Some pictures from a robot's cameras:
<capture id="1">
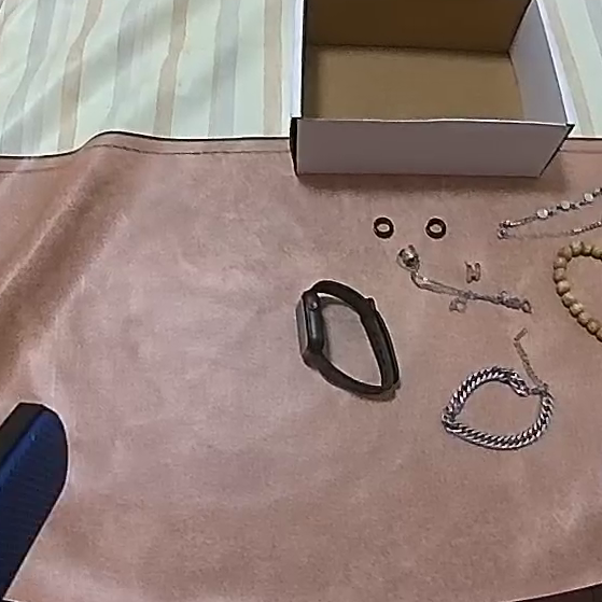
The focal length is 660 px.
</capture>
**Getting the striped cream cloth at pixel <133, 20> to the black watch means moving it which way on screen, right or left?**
right

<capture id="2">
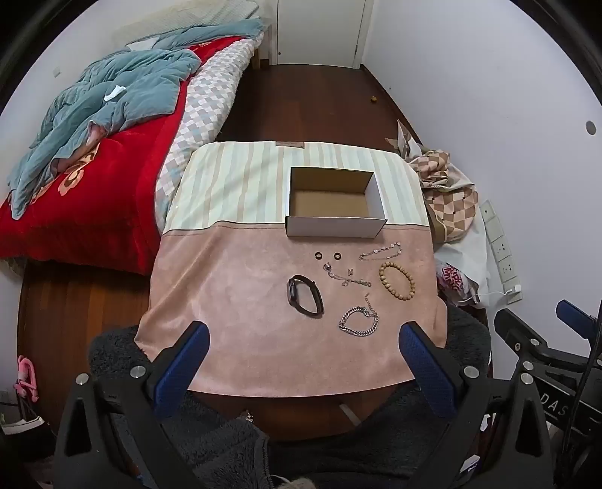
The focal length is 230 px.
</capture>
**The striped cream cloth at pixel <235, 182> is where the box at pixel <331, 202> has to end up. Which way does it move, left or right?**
left

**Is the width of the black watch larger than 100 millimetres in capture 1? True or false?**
False

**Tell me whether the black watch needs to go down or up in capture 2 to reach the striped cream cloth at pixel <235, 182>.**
up

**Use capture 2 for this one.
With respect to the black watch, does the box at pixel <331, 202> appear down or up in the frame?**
up

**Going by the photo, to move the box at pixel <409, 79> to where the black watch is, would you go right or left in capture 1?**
left

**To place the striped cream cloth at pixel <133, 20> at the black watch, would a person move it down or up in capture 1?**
down

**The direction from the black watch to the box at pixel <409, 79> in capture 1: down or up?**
up

